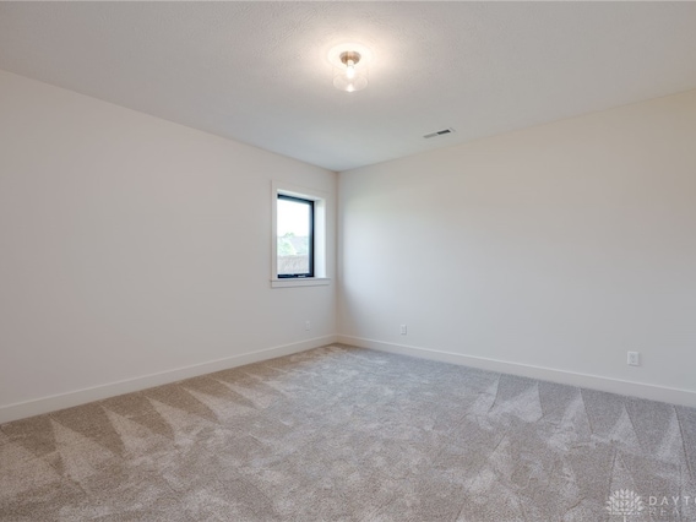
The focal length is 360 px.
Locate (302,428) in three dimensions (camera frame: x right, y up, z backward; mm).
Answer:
(-312, -1142, -2488)

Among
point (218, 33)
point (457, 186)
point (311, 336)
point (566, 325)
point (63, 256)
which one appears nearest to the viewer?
point (218, 33)

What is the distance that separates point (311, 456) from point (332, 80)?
8.28 ft

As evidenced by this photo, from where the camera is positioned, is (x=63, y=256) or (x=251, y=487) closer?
(x=251, y=487)

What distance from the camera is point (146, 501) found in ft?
5.62

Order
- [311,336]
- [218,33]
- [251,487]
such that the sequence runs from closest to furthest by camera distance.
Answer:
[251,487] < [218,33] < [311,336]

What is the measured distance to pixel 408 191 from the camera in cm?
450

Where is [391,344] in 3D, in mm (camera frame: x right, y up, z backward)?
(557, -1069, -4629)

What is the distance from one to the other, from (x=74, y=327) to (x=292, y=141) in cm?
264

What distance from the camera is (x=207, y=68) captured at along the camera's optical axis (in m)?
2.52

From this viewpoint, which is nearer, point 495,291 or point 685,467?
point 685,467

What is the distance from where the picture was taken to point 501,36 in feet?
7.08

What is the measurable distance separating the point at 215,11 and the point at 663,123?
3409mm

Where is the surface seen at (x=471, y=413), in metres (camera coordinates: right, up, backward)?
(0.92, -1.14, -2.71)

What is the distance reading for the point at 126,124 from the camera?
10.4 feet

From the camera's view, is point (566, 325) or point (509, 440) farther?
point (566, 325)

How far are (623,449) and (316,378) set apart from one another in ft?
7.89

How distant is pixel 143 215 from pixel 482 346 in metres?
3.59

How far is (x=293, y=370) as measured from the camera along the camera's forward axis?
381 cm

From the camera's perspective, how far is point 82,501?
171cm

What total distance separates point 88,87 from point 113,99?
0.68 feet

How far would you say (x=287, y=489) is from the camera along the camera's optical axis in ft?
5.94

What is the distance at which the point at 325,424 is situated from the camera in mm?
2546
